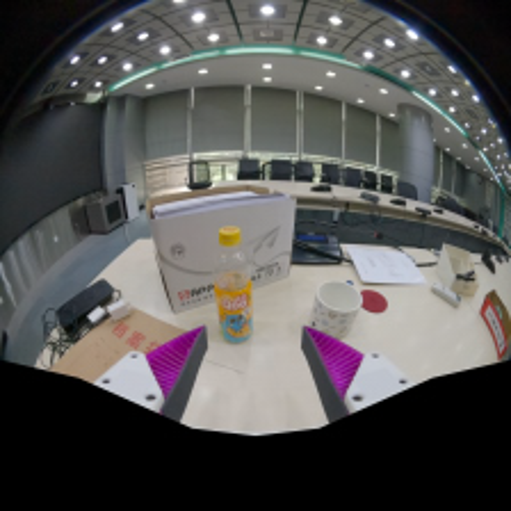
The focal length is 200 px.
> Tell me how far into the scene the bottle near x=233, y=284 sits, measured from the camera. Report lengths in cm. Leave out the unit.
28.5
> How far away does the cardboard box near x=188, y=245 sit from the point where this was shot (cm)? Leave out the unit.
35.6
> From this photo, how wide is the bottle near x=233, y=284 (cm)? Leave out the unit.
5.1
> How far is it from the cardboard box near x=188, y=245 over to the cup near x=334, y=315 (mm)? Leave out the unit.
293
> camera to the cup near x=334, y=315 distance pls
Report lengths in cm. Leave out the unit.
32.0
